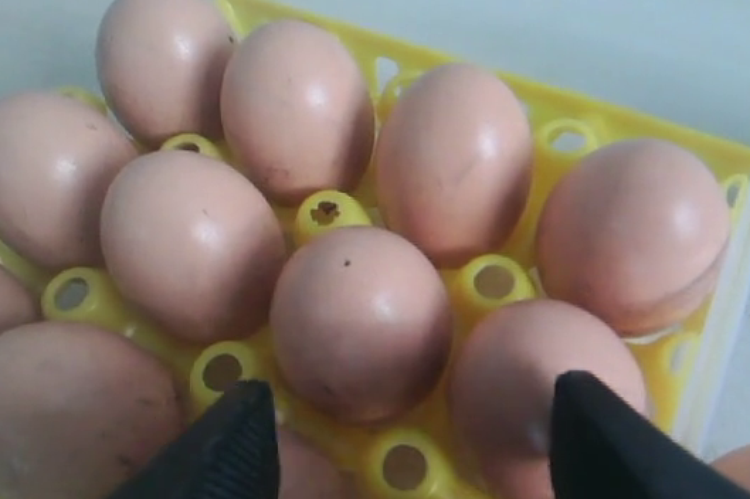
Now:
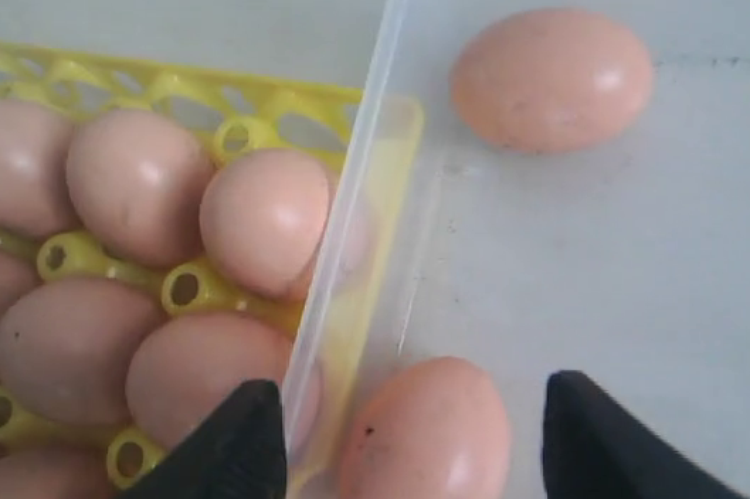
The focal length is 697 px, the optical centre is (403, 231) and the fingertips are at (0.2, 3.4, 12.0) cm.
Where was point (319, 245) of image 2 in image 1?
[719, 262]
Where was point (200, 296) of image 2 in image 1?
[515, 294]
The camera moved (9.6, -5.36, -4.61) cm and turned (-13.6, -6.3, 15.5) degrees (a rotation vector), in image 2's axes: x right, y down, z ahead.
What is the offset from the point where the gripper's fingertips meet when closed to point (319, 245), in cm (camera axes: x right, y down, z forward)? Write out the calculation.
Match in image 1: (719, 262)
Lens distortion: small
With the camera's turn undone = (719, 262) rotated by (13.6, 6.3, -15.5) degrees = (802, -12)
Disparity in x = 802 - 319 = 483 px
Pixels from centre = 802 - 403 = 399 px
Depth = (focal length * move right - pixels from centre * move ahead) / disparity = (697 * 9.6 - 399 * (-4.61)) / 483 = (6691.2 - (-1839.39)) / 483 = 8530.59 / 483 = 17.7 cm
Right of the camera = (x - centre x) * depth / focal length = (319 - 403) * 17.7 / 697 = -2.1 cm
Down from the camera = (y - centre y) * depth / focal length = (245 - 231) * 17.7 / 697 = 0.4 cm
From the fingertips = (right, down, depth) - fingertips = (-2.1, 0.4, 17.7) - (0.2, 3.4, 12.0) = (-2.3, -3.0, 5.7) cm
If I closed now, would that point be between the fingertips? no
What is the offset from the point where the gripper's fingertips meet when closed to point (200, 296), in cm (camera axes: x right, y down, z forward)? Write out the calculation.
Match in image 1: (515, 294)
Lens distortion: small
With the camera's turn undone = (515, 294) rotated by (13.6, 6.3, -15.5) degrees = (587, 85)
Disparity in x = 587 - 200 = 387 px
Pixels from centre = 587 - 403 = 184 px
Depth = (focal length * move right - pixels from centre * move ahead) / disparity = (697 * 9.6 - 184 * (-4.61)) / 387 = (6691.2 - (-848.24)) / 387 = 7539.44 / 387 = 19.5 cm
Right of the camera = (x - centre x) * depth / focal length = (200 - 403) * 19.5 / 697 = -5.7 cm
Down from the camera = (y - centre y) * depth / focal length = (296 - 231) * 19.5 / 697 = 1.8 cm
From the fingertips = (right, down, depth) - fingertips = (-5.7, 1.8, 19.5) - (0.2, 3.4, 12.0) = (-5.9, -1.6, 7.5) cm
If I closed now, would that point be between the fingertips? no
